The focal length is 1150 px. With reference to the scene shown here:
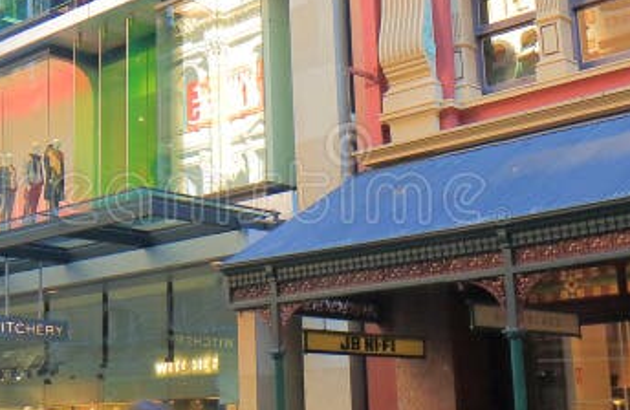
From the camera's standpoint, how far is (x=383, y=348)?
599 inches

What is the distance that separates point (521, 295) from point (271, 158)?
24.0 feet

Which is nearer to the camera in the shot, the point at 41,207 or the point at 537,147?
the point at 537,147

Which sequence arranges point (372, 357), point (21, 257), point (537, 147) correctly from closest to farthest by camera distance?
point (537, 147)
point (372, 357)
point (21, 257)

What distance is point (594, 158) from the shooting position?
13.1 meters

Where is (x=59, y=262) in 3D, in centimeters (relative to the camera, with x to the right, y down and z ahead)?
(-478, 108, 2132)

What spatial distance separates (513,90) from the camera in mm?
15736

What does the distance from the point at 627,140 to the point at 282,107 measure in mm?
7231

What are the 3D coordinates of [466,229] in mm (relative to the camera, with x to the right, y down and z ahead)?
(1602, 261, 12429)

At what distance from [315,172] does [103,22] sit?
22.3ft

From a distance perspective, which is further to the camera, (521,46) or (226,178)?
(226,178)

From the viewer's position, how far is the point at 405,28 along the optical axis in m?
16.7

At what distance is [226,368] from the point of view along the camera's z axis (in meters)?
19.4

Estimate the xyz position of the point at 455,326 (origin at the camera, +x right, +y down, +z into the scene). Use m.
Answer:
(1.94, 1.70, 16.31)

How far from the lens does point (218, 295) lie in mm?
19640

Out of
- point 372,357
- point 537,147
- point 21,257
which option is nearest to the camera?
point 537,147

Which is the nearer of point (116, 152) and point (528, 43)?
point (528, 43)

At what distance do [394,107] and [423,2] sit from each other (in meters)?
1.55

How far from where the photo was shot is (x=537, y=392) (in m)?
16.6

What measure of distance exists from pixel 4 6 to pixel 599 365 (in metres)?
15.0

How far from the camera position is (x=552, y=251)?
1195cm

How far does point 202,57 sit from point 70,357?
21.4 ft

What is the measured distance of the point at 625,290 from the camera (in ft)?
51.7
